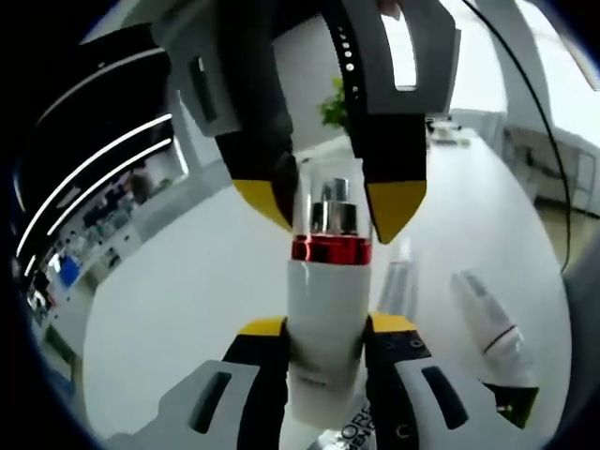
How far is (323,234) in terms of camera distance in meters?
0.09

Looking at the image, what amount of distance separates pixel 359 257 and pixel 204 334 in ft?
0.75

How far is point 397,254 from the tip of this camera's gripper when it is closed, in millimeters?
123

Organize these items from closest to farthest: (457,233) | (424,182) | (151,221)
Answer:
(424,182), (457,233), (151,221)

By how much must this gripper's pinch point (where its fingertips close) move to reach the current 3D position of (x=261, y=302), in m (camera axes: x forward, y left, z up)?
(0.104, 0.069, -0.039)

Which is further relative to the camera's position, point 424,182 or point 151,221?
point 151,221

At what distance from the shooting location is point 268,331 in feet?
0.28

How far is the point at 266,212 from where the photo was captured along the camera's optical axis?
93 mm

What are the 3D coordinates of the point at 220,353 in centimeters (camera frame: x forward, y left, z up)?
(16.8, 10.9, -13.6)

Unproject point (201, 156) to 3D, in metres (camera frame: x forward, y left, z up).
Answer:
(2.011, 1.455, 0.920)

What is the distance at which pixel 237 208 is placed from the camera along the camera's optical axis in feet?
1.87

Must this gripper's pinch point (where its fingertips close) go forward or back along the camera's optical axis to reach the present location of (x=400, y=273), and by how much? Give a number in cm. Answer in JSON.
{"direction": "forward", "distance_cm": 5.3}

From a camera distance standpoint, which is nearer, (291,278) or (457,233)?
(291,278)

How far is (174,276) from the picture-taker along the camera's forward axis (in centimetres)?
32.8

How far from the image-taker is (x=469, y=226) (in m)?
0.24

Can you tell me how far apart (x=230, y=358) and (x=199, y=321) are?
21.4cm

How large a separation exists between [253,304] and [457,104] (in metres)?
2.20

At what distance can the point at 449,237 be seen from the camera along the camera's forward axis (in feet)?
0.77

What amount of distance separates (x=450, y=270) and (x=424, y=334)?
0.290 ft

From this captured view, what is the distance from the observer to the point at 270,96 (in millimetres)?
62

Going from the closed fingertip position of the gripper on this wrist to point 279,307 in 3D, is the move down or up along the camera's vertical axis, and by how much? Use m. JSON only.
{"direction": "down", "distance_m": 0.038}

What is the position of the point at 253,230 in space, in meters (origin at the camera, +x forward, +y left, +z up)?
(0.409, 0.140, 0.001)

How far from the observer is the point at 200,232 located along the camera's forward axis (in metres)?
0.50

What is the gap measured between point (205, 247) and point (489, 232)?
549 millimetres

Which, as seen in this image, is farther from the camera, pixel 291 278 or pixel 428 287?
pixel 428 287

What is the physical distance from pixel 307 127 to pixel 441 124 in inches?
75.37

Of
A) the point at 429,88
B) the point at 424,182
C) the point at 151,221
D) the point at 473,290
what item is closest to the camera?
the point at 429,88
